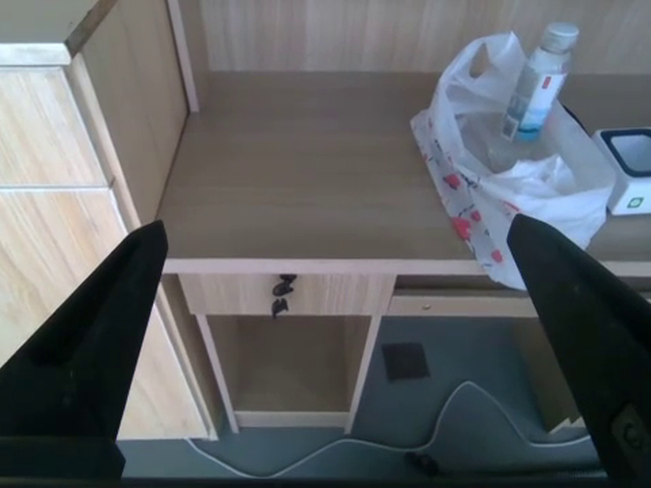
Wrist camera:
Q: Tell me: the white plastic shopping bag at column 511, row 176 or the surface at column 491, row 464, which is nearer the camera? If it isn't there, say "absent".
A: white plastic shopping bag at column 511, row 176
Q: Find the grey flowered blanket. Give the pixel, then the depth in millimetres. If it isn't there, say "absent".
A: absent
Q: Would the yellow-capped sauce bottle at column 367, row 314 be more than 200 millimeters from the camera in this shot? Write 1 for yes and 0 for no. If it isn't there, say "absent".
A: absent
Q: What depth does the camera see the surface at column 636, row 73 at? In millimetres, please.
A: 836
